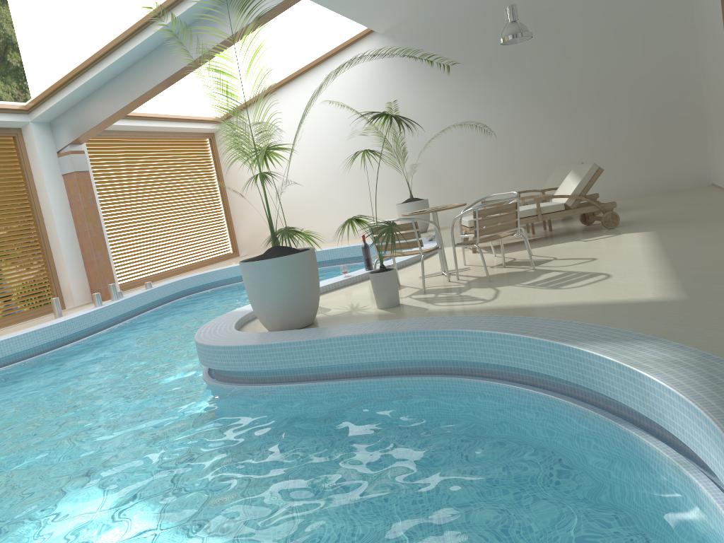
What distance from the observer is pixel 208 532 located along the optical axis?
8.84ft

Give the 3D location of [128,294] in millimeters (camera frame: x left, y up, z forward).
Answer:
(3790, -373, 10169)

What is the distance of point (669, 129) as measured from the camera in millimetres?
11448

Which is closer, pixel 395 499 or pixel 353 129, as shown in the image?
pixel 395 499

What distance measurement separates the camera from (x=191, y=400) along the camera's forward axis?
4.71 meters

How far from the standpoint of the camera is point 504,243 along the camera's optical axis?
848 centimetres

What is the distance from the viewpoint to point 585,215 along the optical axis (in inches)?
343

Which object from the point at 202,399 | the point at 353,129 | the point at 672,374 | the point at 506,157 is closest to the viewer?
the point at 672,374

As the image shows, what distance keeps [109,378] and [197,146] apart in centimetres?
981

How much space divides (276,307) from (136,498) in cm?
221

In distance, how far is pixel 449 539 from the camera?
2.32 meters

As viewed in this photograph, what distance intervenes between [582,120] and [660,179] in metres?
1.80

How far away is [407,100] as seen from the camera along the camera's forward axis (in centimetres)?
1311

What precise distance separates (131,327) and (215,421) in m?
5.22

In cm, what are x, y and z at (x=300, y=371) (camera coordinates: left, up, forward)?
(46, -75, 469)

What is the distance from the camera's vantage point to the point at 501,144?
12576 mm

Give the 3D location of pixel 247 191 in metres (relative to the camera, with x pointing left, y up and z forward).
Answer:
(2.71, 1.91, 14.91)

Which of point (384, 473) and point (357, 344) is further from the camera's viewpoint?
point (357, 344)

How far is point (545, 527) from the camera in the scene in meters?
2.28

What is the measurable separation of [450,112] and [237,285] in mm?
5529

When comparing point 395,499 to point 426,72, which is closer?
point 395,499

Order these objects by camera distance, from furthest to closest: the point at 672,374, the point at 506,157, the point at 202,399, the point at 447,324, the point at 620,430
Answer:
the point at 506,157, the point at 202,399, the point at 447,324, the point at 620,430, the point at 672,374

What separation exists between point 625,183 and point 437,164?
3681 millimetres
